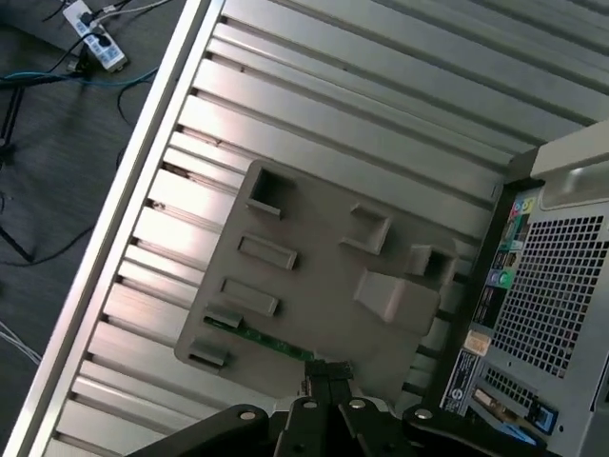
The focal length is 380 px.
Prompt: How far would I have to move to get from the fixture seen at (314, 239) to pixel (83, 168) in a straight line (cm)? Format: JSON
Response: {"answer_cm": 110.1}

Prompt: how far is it pixel (438, 428) to pixel (150, 120)
Use cm. Format: JSON
Response: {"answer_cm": 36.4}

Prompt: How far do you reckon pixel (449, 108) is from pixel (566, 100) (cm)? Format: JSON
Response: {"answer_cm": 12.2}

Prompt: Between pixel (508, 440) and pixel (470, 91), how far is it (cm)? Format: JSON
Response: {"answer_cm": 36.3}

Prompt: how far away is the fixture seen at (314, 239) from the camera in this shot
Use cm. Format: JSON
Response: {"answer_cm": 36.4}

Prompt: From this vantage point, how far off is pixel (470, 91) (cm)? Format: JSON
Response: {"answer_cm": 38.0}

